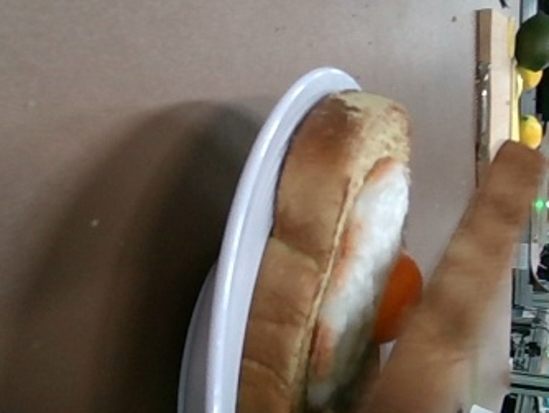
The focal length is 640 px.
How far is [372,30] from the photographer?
1.251 feet

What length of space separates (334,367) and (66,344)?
0.071 meters

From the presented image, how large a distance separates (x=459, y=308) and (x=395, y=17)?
295mm

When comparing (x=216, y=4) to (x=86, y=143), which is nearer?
(x=86, y=143)

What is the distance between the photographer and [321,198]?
168 mm

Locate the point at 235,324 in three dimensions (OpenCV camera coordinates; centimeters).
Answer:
(-0.9, 2.8, 14.7)

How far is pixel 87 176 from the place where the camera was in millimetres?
158

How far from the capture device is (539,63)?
1.016 metres

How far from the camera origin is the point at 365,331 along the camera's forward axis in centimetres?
18.4

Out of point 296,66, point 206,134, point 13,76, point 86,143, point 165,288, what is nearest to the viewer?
point 13,76

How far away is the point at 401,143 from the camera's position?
19.5cm

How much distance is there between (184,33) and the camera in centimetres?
19.7

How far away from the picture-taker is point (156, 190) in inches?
7.25

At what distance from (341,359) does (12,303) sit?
3.44 inches

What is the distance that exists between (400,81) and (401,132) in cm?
25.8

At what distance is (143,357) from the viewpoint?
0.178 meters

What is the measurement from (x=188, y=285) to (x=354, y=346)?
2.17 inches

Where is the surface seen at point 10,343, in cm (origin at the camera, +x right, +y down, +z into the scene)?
(-5.7, 3.0, 13.6)

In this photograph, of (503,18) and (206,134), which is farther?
(503,18)

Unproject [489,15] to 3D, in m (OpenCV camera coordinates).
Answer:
(0.258, -0.229, 0.785)

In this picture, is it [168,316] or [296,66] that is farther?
[296,66]

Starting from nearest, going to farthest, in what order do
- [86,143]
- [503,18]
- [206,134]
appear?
[86,143] < [206,134] < [503,18]

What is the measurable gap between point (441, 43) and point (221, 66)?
0.403m
